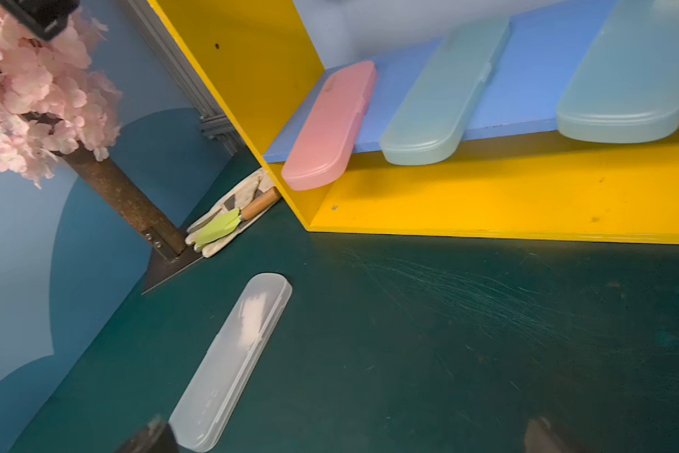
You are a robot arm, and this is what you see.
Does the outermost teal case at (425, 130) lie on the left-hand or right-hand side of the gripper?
right
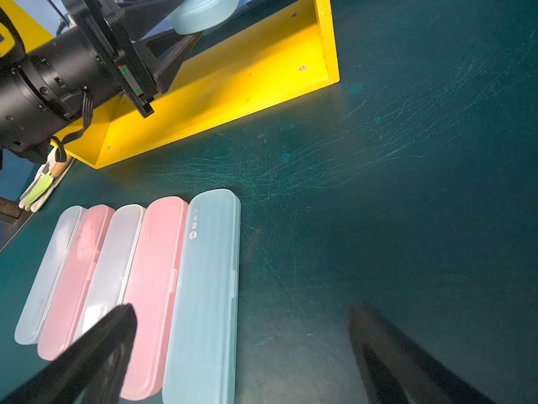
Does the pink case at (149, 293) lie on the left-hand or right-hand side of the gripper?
left
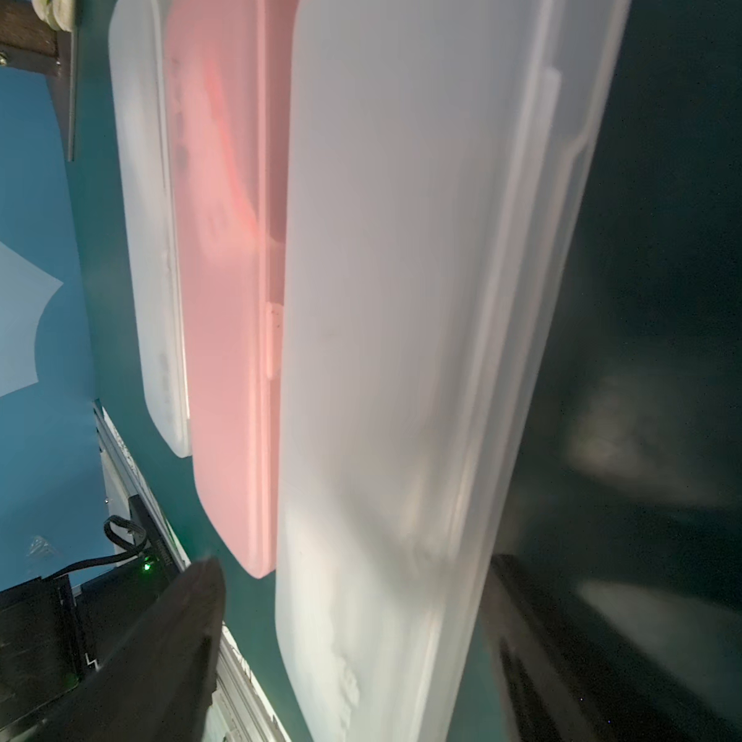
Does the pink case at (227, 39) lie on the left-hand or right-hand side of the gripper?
left
